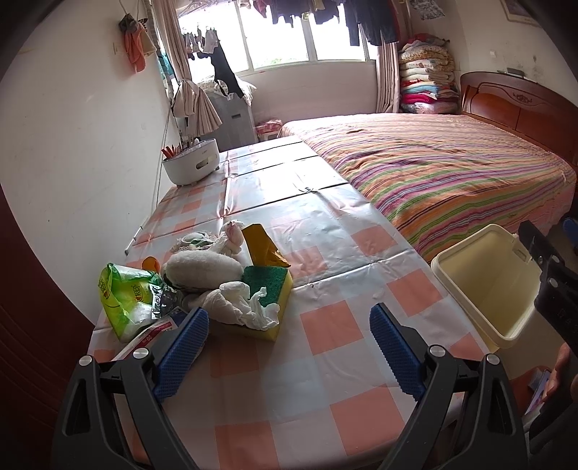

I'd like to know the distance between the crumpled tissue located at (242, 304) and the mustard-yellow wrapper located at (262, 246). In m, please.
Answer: 0.103
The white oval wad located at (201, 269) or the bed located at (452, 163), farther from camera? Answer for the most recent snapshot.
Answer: bed
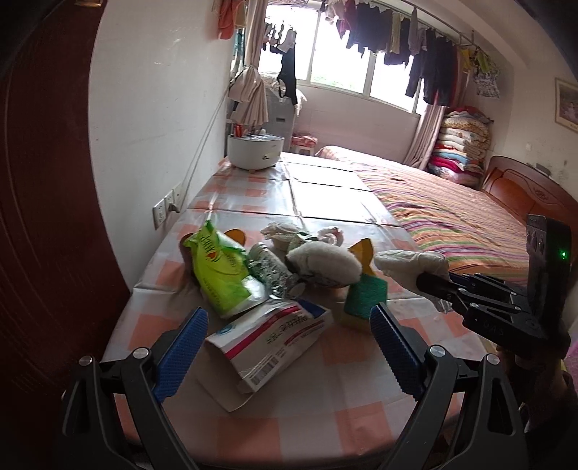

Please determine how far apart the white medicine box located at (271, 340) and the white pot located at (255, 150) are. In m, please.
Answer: 0.639
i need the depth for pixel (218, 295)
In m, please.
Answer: 0.217
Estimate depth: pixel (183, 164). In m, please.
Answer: 0.879
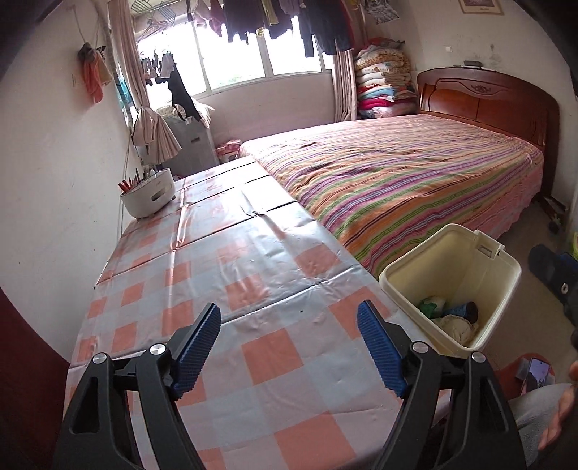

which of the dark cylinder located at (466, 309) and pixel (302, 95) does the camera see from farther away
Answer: pixel (302, 95)
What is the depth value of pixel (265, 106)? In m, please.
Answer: 2.358
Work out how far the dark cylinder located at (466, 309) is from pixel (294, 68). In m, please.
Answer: 3.097
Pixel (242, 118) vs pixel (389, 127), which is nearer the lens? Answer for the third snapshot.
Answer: pixel (389, 127)
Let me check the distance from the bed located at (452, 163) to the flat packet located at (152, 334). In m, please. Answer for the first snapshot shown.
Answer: 0.788
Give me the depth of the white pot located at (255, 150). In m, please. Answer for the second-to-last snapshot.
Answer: 0.688
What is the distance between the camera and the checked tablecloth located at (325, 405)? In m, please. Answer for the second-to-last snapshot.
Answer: 0.182
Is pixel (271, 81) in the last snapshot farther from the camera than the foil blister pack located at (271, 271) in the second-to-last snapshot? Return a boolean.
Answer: True
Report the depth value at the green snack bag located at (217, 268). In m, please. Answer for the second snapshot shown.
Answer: 0.227
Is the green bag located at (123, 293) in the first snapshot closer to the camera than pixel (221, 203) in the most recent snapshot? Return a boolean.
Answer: True
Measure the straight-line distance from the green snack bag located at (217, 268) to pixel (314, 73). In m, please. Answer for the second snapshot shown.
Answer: 2.851
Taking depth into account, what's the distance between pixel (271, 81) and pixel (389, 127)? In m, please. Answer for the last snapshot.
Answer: 1.851
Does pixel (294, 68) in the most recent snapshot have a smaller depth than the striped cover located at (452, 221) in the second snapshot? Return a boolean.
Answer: False
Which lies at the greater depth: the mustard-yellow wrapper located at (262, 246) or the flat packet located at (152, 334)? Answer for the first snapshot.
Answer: mustard-yellow wrapper
